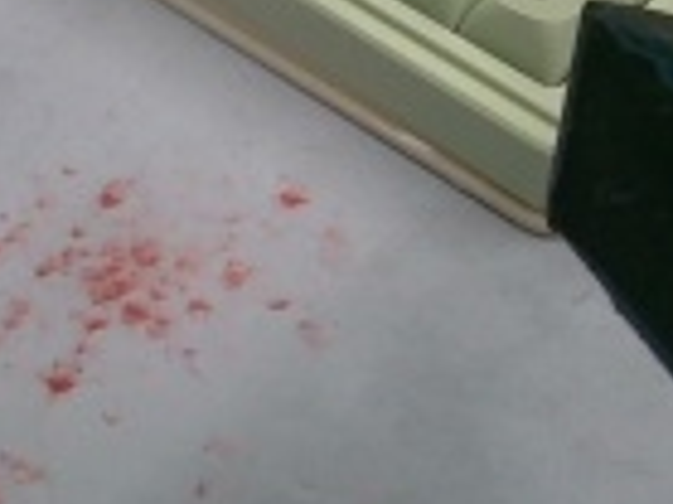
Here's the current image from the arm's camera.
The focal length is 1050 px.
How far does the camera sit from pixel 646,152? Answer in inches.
It's about 3.9 in away.
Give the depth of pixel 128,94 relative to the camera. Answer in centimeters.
Around 19.9 cm.
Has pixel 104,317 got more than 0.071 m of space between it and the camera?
yes
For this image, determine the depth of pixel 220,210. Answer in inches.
About 7.2 in from the camera.
